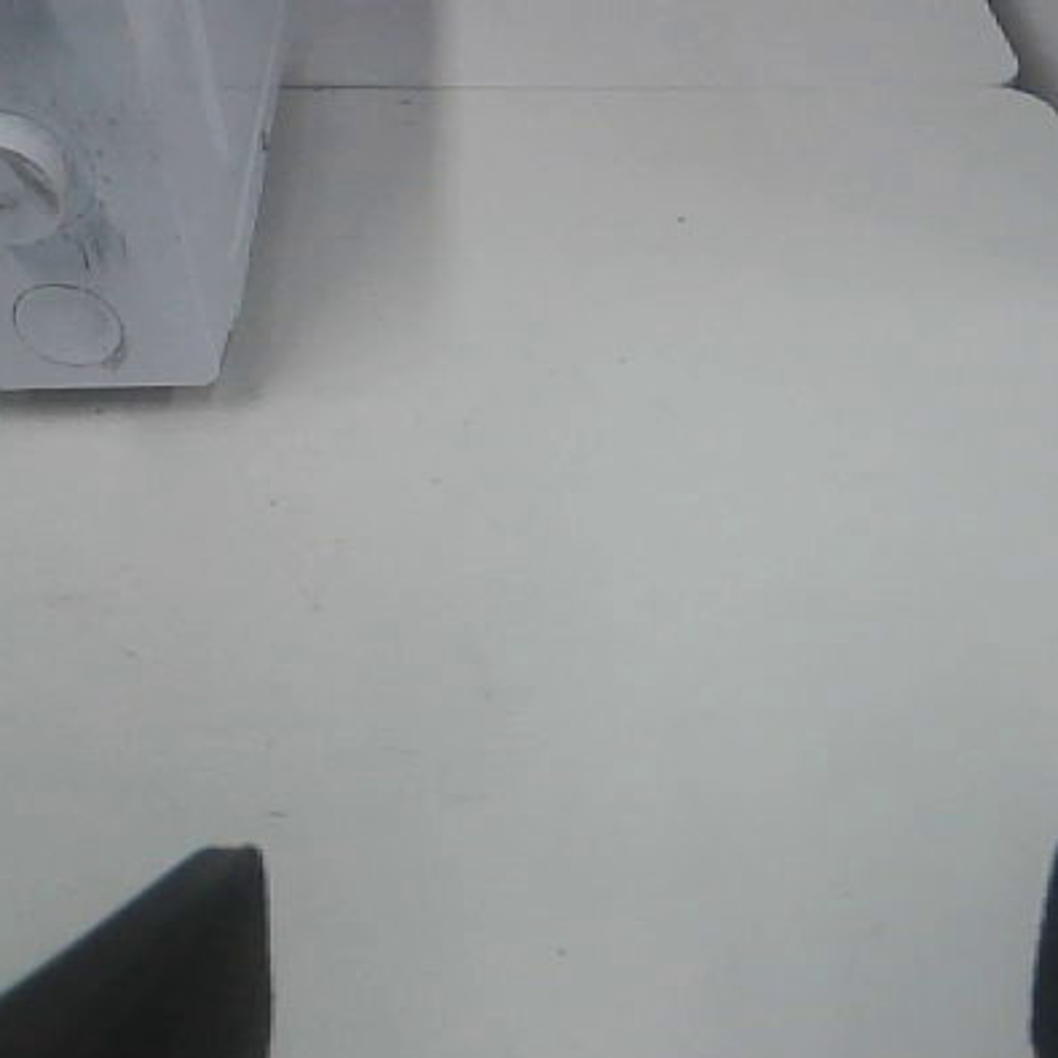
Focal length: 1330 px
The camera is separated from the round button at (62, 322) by 47.3 centimeters.
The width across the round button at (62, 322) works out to 3.6 centimeters.
